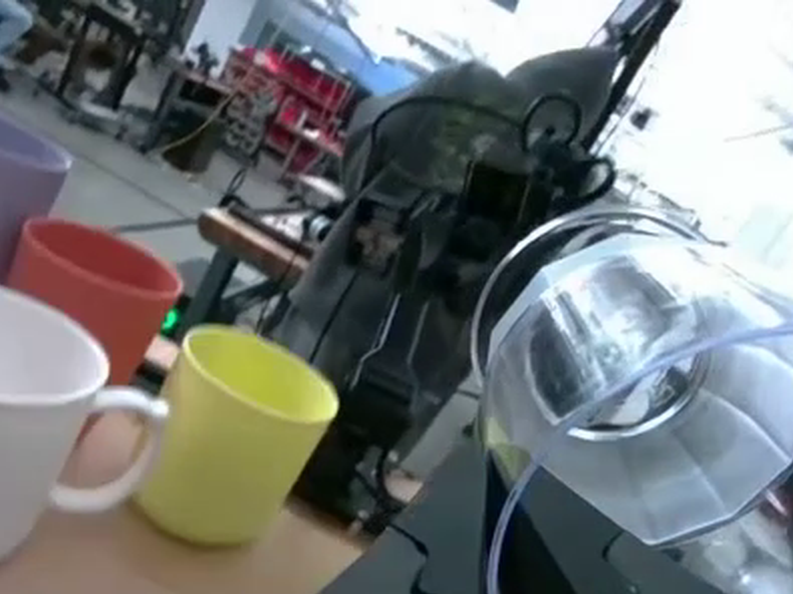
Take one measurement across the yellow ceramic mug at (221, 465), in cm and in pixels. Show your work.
Physical size: about 11.8 cm
Edges: (189, 541), (274, 344)
Size in pixels = sqrt((274 - 189)^2 + (541 - 344)^2) = 215 px
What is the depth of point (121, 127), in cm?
505.8
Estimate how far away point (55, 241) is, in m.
0.335
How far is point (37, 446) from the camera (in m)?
0.230
